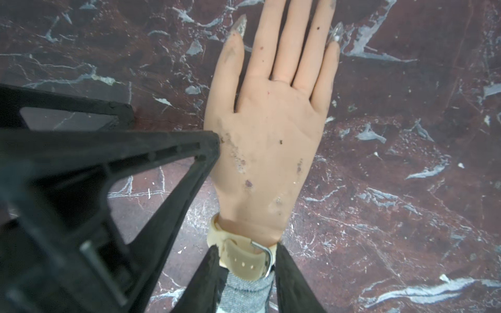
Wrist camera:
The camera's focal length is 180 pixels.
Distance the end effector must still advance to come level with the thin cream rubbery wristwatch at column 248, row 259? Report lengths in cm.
That'd be 0.7 centimetres.
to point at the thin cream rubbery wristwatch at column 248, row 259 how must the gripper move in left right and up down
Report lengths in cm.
Approximately 0.0 centimetres to the right and 1.3 centimetres down.
